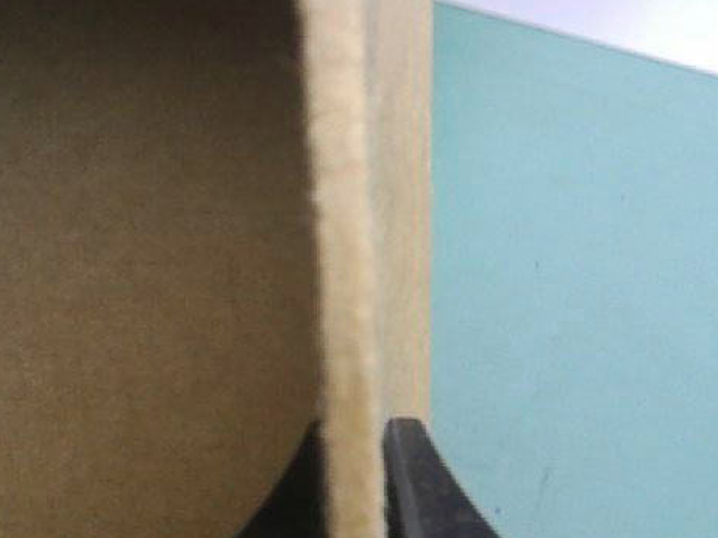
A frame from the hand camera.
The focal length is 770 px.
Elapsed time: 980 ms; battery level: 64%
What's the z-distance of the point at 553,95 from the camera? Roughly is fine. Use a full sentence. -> From the lens, the point at 553,95 is about 631 millimeters away.
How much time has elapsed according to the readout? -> The elapsed time is 980 ms.
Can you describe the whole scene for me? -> This is a blurry close-up of a brown panel that looks like cardboard, with its pale edge running down the middle of the view. Dark gripper fingertips show at the bottom on both sides of that edge. A flat blue-green surface fills most of the right side, with a pale lilac-white area in the top right corner.
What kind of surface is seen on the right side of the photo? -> A flat, blue-green surface
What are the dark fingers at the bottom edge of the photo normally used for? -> They are normally used for gripping and holding objects.
